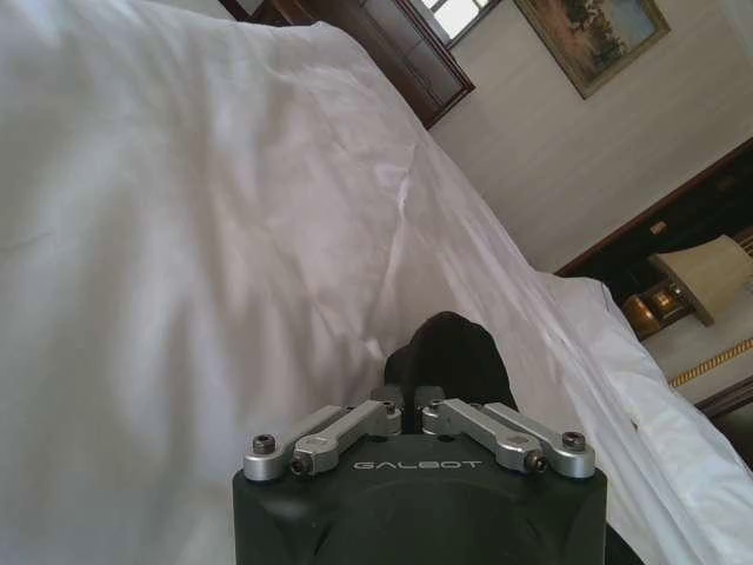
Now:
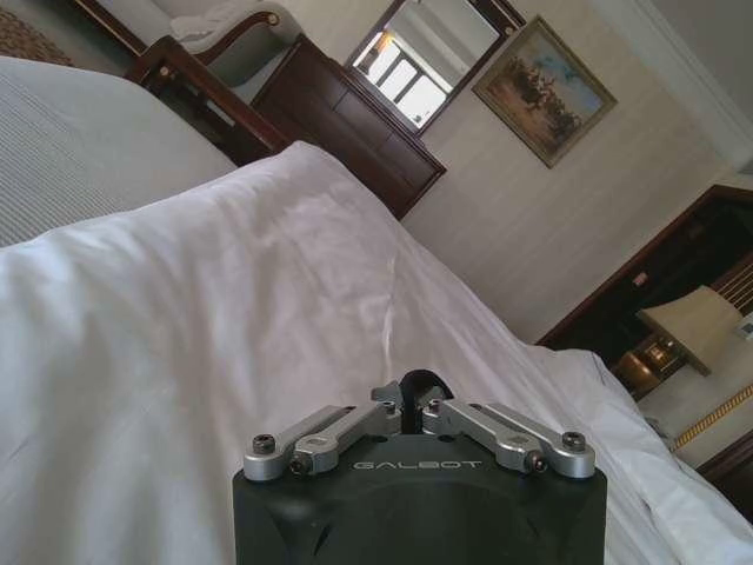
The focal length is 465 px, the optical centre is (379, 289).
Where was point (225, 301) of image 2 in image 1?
[229, 103]
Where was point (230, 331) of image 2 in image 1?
[231, 129]
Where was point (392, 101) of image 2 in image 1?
[427, 7]
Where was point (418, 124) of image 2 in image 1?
[450, 34]
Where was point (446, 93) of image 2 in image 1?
[484, 4]
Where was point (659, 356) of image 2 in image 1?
[665, 302]
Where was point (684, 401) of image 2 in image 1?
[681, 349]
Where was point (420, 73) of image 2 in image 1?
out of view
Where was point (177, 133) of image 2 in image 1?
out of view
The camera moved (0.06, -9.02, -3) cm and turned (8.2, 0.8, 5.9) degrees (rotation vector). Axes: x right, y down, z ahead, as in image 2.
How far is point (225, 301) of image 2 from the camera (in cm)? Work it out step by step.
Same point in image 1: (229, 103)
Lens distortion: small
Corrected for the turn = (229, 103) rotated by (-8.2, -0.8, -5.9) degrees = (214, 191)
Shift in y = 191 − 301 = -110 px
Pixels from centre = 191 − 289 = -98 px
Depth = (focal length × move down − pixels from centre × move ahead) / shift = (465 × (-9.02) − (-98) × (-3)) / (-110) = (-4194.3 − 294) / (-110) = -4488.3 / (-110) = 40.8 cm
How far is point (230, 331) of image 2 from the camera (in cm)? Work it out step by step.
Same point in image 1: (231, 129)
Lens distortion: small
Corrected for the turn = (231, 129) rotated by (-8.2, -0.8, -5.9) degrees = (217, 215)
Shift in y = 215 − 331 = -116 px
Pixels from centre = 215 − 289 = -74 px
Depth = (focal length × move down − pixels from centre × move ahead) / shift = (465 × (-9.02) − (-74) × (-3)) / (-116) = (-4194.3 − 222) / (-116) = -4416.3 / (-116) = 38.1 cm
